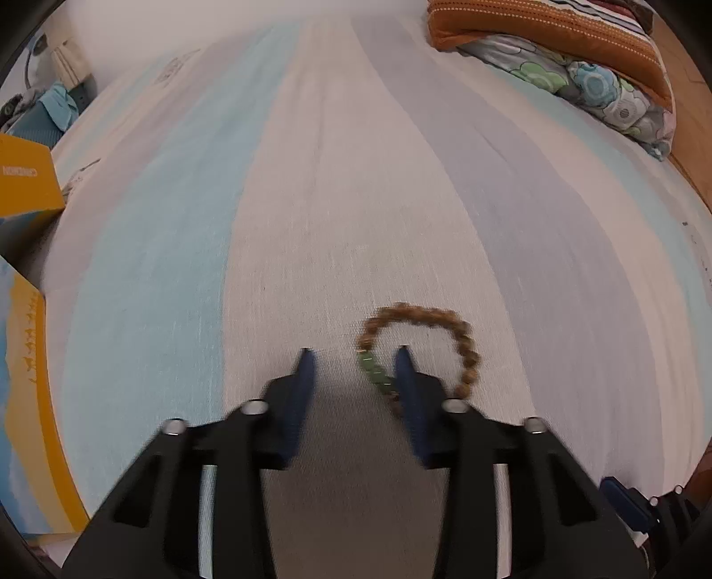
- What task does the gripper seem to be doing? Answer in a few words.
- Picking up a beaded bracelet
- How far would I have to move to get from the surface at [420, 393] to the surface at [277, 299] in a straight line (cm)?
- In the real scene, the surface at [420, 393] and the surface at [277, 299] are separated by 8.2 centimetres, point to point.
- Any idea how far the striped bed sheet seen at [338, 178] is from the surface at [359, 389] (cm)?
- The actual distance between the striped bed sheet seen at [338, 178] and the surface at [359, 389] is close to 13.6 centimetres.
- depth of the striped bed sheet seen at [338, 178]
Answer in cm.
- The camera depth at the striped bed sheet seen at [338, 178] is 17.6 centimetres.
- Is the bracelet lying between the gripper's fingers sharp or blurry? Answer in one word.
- Blurry
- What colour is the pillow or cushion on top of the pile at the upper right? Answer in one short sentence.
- It is mostly orange-brown, with some striped parts.
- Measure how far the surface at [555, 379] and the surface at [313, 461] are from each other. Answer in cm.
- The distance of the surface at [555, 379] from the surface at [313, 461] is about 12.8 centimetres.
